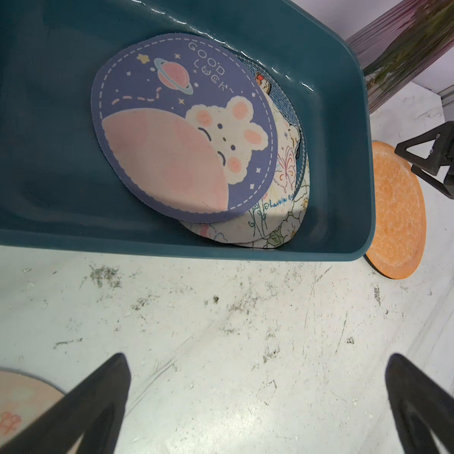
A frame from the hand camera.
- Could you estimate how far the blue bunny coaster at <178, 125> is from the fingertips of the gripper, in millimetres? Roughly is fine.
- 203 millimetres
